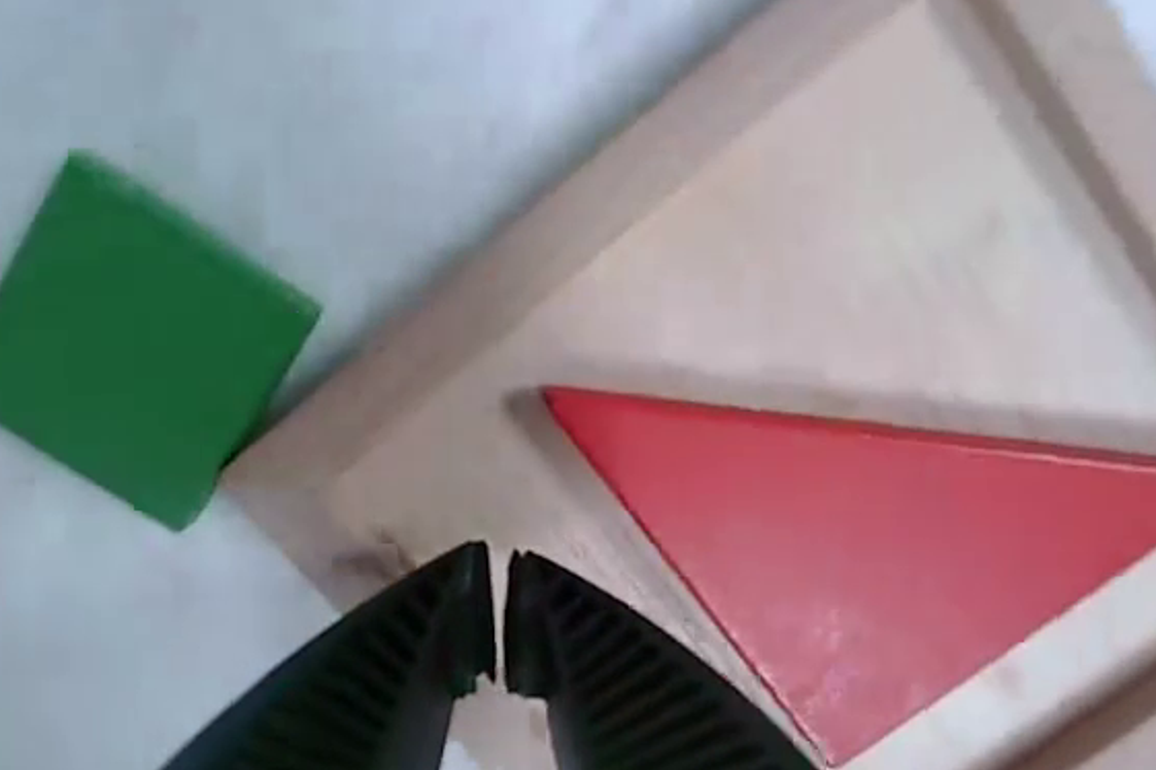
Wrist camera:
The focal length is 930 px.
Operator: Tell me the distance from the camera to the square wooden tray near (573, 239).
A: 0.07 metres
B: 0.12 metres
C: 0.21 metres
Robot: B
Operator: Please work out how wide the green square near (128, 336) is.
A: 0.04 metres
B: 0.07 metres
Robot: A
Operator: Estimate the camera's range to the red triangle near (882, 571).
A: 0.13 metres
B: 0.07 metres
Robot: A
